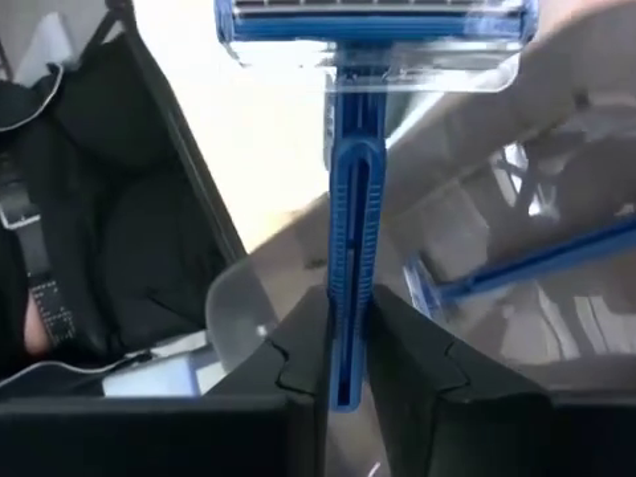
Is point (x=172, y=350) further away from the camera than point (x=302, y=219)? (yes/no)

Yes.

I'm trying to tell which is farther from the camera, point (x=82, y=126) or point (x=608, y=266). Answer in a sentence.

In terms of distance to the camera, between point (x=82, y=126) and point (x=608, y=266) the larger belongs to point (x=82, y=126).

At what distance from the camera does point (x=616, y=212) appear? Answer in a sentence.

By my estimate, point (x=616, y=212) is 17.2 centimeters from the camera.

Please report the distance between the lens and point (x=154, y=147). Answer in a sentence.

From the lens, point (x=154, y=147) is about 57.6 centimeters away.

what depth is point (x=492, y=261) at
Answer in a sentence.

Point (x=492, y=261) appears at a camera distance of 20.0 centimeters.

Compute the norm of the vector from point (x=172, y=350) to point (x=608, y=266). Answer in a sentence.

As the crow flies, point (x=172, y=350) to point (x=608, y=266) is 57.6 centimeters.

